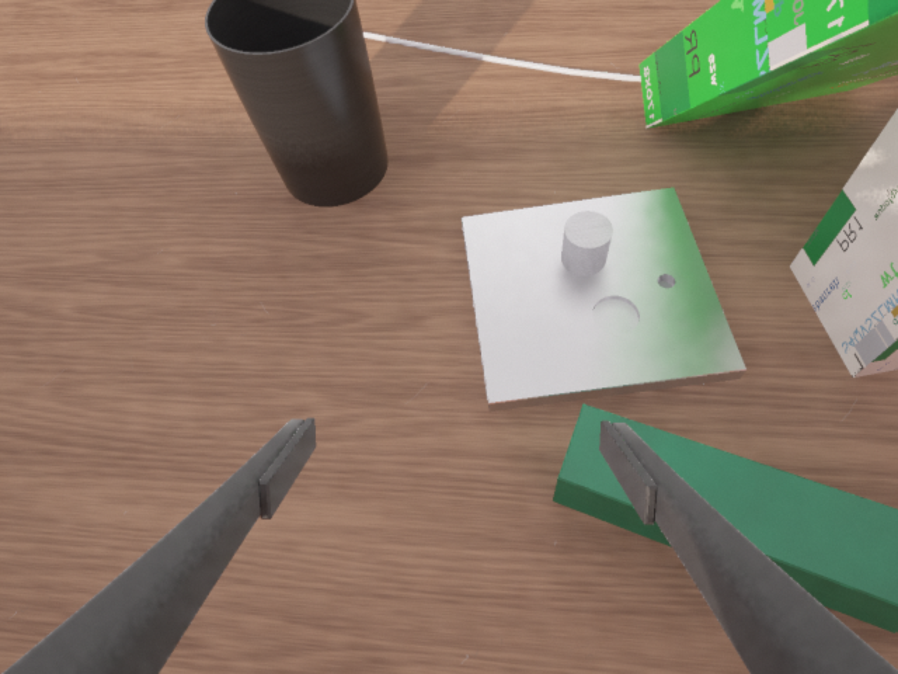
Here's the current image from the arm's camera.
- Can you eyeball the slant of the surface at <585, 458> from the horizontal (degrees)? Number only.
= 0
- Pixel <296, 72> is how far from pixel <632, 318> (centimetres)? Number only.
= 22.1
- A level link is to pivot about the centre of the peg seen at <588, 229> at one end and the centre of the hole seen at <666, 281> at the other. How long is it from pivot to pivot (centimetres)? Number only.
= 4.8
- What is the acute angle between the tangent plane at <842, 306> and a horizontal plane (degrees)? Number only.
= 90
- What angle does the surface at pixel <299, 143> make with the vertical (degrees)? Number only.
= 2
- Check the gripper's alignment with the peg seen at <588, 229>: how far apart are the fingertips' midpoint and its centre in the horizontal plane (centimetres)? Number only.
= 17.0
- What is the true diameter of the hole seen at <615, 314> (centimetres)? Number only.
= 2.5
